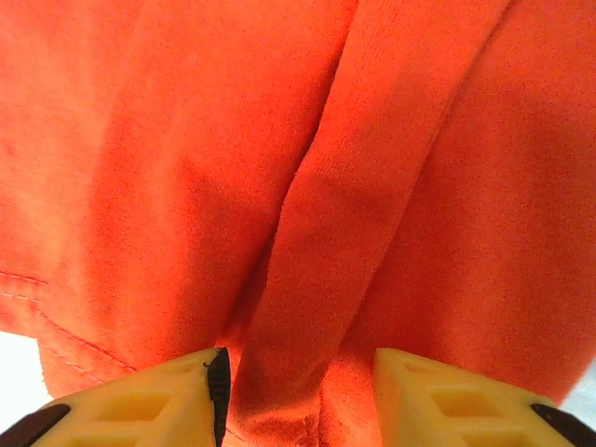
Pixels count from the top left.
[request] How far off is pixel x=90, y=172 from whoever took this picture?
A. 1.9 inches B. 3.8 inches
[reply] B. 3.8 inches
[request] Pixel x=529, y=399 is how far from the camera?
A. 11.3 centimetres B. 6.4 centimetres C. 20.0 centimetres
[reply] B. 6.4 centimetres
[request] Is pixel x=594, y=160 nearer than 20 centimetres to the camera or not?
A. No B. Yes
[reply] B. Yes
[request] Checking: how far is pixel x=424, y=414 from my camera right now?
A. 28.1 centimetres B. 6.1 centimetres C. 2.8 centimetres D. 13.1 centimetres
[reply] B. 6.1 centimetres
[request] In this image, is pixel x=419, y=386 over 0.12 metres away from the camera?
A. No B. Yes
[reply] A. No
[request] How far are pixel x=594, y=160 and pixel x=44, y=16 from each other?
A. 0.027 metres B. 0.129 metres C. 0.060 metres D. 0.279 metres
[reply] B. 0.129 metres
